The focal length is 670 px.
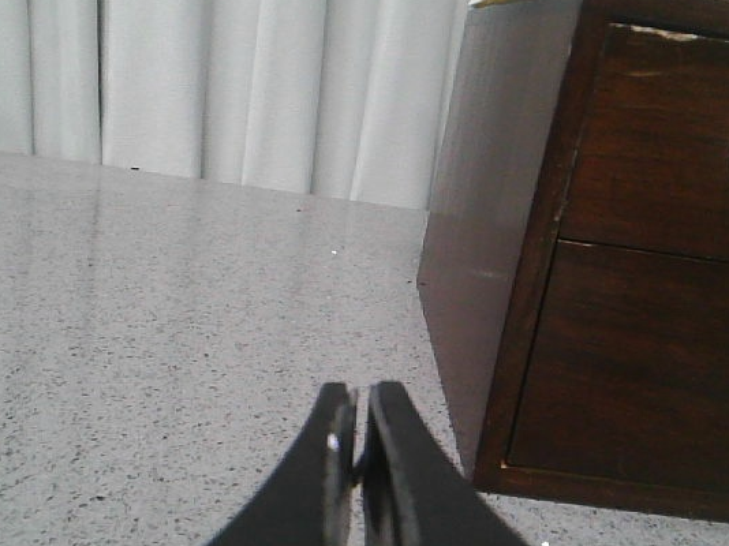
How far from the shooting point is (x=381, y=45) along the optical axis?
0.70 m

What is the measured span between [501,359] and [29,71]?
63.6cm

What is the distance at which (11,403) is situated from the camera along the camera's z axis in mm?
303

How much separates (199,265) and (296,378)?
0.555ft

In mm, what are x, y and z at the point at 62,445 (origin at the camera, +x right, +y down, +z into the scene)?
(-123, 70, 281)

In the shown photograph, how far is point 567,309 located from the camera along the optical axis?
10.32 inches

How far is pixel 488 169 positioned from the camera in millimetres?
328

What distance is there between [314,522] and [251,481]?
0.707 ft

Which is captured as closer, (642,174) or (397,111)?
(642,174)

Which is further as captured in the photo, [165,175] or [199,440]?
[165,175]

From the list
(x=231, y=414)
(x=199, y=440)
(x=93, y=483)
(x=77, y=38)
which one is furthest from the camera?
(x=77, y=38)

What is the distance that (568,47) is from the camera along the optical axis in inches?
9.20

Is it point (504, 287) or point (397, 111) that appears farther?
point (397, 111)

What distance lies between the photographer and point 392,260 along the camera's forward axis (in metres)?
0.57

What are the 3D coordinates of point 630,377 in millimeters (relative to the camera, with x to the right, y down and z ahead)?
(105, 41, 271)

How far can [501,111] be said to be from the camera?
1.033 ft

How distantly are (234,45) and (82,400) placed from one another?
1.593ft

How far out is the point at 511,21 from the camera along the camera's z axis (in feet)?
1.04

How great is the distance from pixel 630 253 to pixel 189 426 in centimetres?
20.1

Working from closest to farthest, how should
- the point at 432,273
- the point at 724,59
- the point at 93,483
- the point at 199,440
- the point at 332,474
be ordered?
the point at 332,474, the point at 724,59, the point at 93,483, the point at 199,440, the point at 432,273

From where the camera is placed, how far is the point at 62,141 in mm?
721

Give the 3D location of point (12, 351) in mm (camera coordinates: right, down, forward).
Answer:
(-176, 39, 343)

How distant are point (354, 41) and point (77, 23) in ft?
0.92
